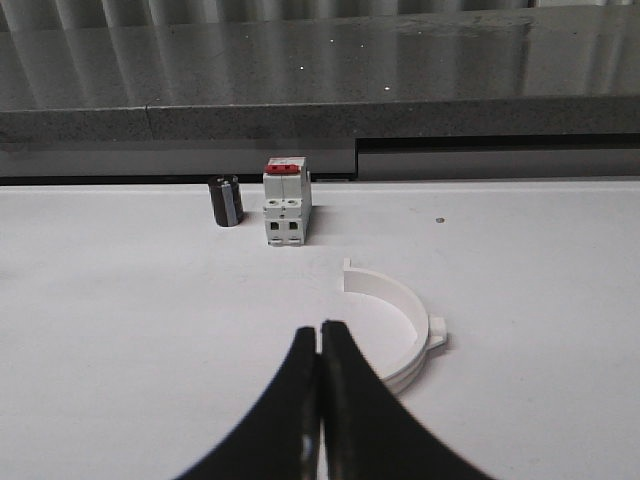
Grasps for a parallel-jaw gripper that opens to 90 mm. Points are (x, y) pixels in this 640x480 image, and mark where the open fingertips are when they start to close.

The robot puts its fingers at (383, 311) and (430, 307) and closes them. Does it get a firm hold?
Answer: Yes

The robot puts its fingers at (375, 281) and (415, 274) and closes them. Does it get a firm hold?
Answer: No

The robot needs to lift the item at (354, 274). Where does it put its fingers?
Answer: [[396, 322], [440, 314]]

